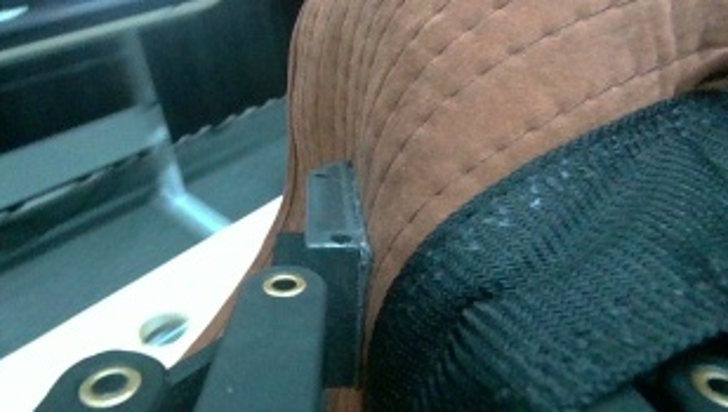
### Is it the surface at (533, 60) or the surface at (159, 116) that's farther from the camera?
It's the surface at (159, 116).

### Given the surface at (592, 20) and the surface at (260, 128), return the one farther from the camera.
Probably the surface at (260, 128).

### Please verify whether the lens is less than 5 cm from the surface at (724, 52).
No

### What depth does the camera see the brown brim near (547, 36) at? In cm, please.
Maybe 8.3 cm.

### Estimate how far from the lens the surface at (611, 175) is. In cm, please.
It's 7.3 cm away.

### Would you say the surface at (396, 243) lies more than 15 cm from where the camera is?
No

